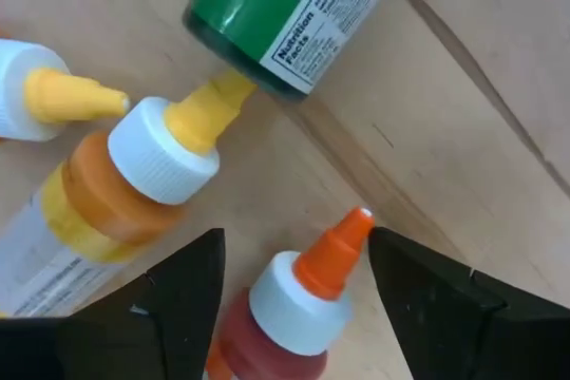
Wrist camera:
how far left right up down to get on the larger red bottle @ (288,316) To aim the arm at the larger red bottle @ (288,316), jog it 7mm left and 8mm down.
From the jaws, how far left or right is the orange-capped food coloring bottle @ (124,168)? The left/right gap between the gripper fingers and the orange-capped food coloring bottle @ (124,168) measures 45mm left.
